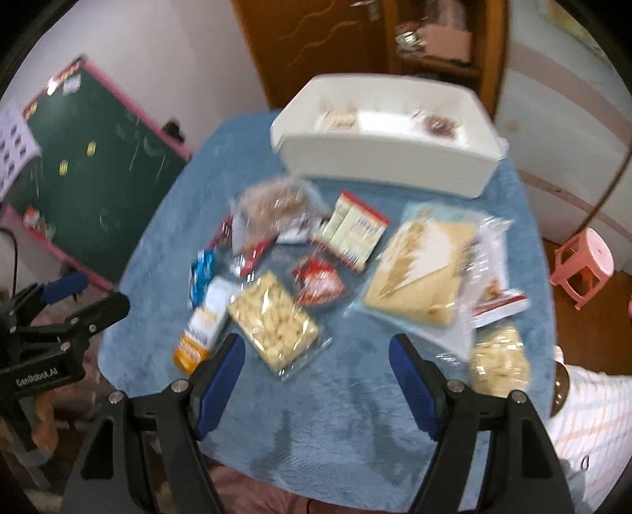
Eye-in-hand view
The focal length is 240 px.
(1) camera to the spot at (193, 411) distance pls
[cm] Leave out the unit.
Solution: 6.5
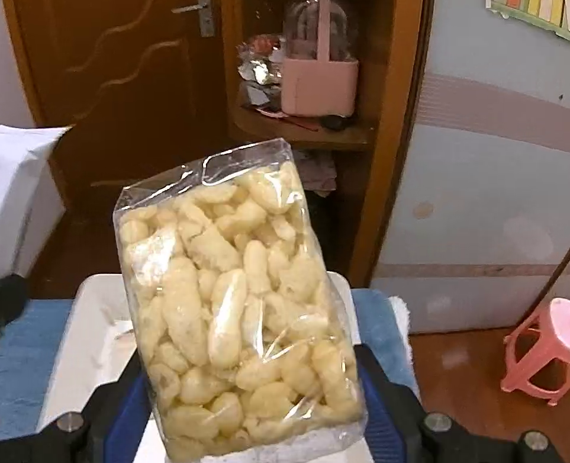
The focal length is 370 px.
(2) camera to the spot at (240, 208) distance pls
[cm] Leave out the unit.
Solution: 11.1
